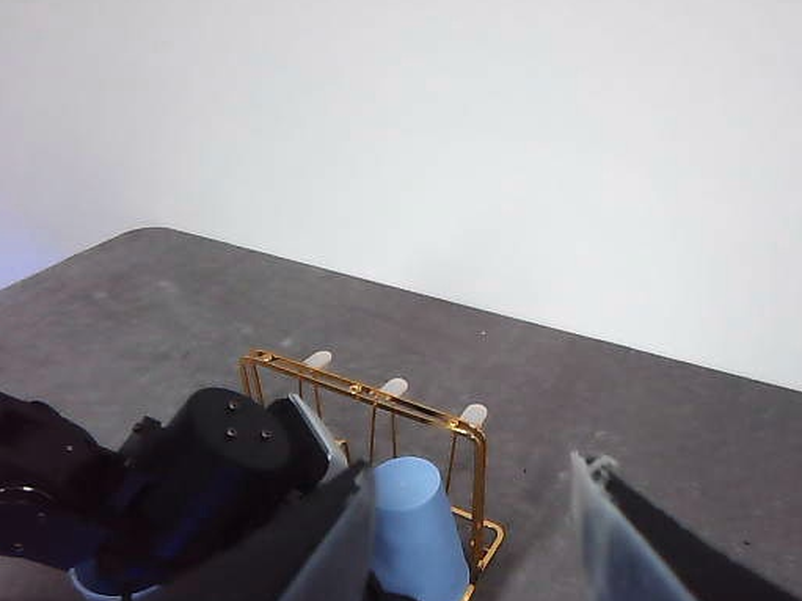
Q1. How much should the hand move up or down, in its own frame, to line up with the blue cup @ (418, 560), in mm? Roughly is fine.
A1. 262 mm down

Q2. What advance is still needed to bring the fingertips level with the blue cup @ (418, 560), in mm? Roughly is fine.
A2. Roughly 303 mm

